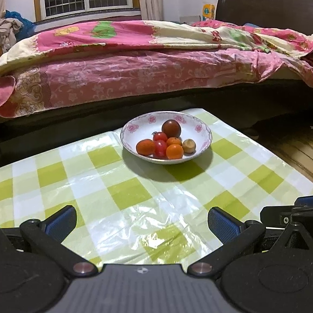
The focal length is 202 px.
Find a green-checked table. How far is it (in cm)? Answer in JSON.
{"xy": [113, 184], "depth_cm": 34.2}
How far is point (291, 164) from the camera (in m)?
0.746
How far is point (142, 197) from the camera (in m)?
0.317
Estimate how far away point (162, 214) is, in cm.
28.8
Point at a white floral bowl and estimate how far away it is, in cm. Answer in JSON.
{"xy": [200, 132], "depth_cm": 41.8}
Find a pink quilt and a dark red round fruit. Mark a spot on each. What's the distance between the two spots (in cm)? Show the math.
Pink quilt: at (141, 63), depth ≈ 44.8 cm
Dark red round fruit: at (171, 127), depth ≈ 40.5 cm
Offset in the image plane ≈ 18.1 cm
Depth offset = 44.8 − 40.5 = 4.3 cm
Distance = √(offset in the image plane² + depth offset²) = √(18.1² + 4.3²) = 18.6 cm
